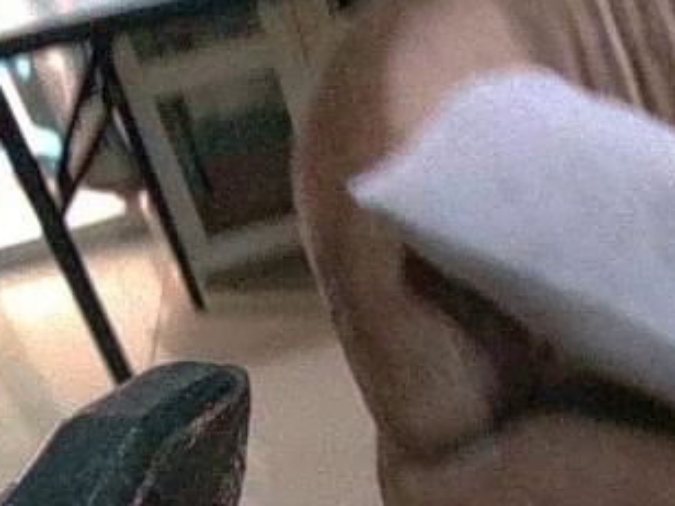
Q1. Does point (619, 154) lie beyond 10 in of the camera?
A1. yes

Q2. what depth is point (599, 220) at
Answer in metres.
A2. 0.580 m

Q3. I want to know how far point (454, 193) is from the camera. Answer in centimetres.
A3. 59.8 cm

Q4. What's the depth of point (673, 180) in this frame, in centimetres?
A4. 58.3 cm

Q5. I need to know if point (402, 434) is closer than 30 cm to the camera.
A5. no

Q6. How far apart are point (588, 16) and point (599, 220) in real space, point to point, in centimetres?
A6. 35.2 cm

